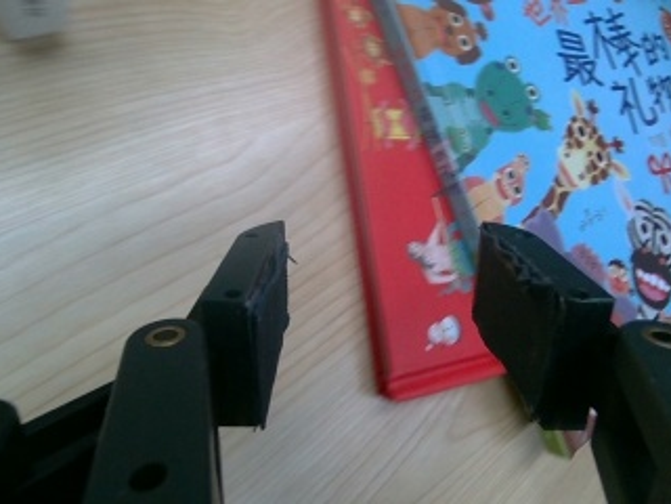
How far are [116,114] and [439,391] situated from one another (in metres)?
0.140

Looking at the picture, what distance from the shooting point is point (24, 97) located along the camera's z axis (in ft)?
0.422

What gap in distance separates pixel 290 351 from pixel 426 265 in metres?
0.058

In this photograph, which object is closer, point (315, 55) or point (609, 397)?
point (609, 397)

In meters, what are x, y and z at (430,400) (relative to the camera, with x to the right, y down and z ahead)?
(0.036, 0.056, 0.170)

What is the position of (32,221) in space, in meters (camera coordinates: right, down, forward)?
(-0.083, -0.008, 0.124)

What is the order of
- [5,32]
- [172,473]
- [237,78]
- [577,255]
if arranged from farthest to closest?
[577,255] > [237,78] > [5,32] > [172,473]

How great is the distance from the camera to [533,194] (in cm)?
18.4

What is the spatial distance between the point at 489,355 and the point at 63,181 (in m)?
0.154

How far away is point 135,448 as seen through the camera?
51 millimetres

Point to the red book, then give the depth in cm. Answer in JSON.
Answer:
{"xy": [397, 240], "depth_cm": 16.3}

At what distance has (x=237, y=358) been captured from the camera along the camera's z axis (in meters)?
0.076

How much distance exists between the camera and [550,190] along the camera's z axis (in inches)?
7.42

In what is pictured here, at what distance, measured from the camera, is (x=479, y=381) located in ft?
0.549

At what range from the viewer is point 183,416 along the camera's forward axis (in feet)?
0.181

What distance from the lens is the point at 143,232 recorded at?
5.37 inches

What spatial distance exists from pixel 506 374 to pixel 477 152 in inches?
3.61
